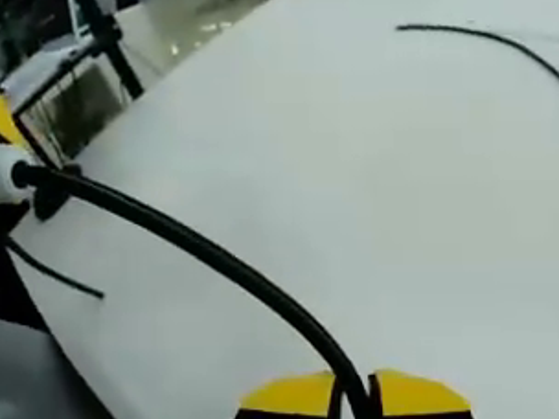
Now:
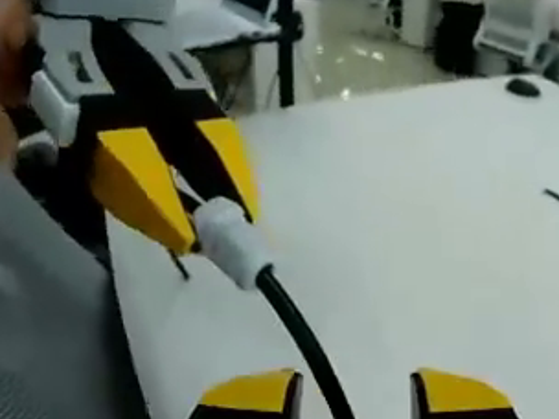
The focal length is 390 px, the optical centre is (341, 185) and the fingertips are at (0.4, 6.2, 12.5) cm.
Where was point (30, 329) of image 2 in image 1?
out of view
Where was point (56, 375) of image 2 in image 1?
out of view
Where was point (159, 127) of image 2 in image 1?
out of view
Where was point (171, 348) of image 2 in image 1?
[117, 361]
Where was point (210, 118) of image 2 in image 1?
out of view
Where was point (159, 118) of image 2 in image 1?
out of view
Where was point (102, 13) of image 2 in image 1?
out of view
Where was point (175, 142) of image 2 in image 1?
out of view
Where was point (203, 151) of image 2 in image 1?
out of view
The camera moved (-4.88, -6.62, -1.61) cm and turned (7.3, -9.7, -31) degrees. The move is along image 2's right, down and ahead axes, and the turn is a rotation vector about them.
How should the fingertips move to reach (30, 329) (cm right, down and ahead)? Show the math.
In image 1: out of view, so can't triangulate
Depth ≈ 19.5 cm
Right of the camera ≈ -22.0 cm
Down from the camera ≈ 10.2 cm
Offset = (right, down, depth) - fingertips = (-22.0, 10.2, 19.5) - (0.4, 6.2, 12.5) = (-22.4, 4.0, 7.0) cm
Between the fingers? no
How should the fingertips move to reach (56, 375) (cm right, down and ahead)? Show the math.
In image 1: out of view, so can't triangulate
Depth ≈ 19.3 cm
Right of the camera ≈ -19.9 cm
Down from the camera ≈ 13.3 cm
Offset = (right, down, depth) - fingertips = (-19.9, 13.3, 19.3) - (0.4, 6.2, 12.5) = (-20.3, 7.1, 6.8) cm
Between the fingers? no
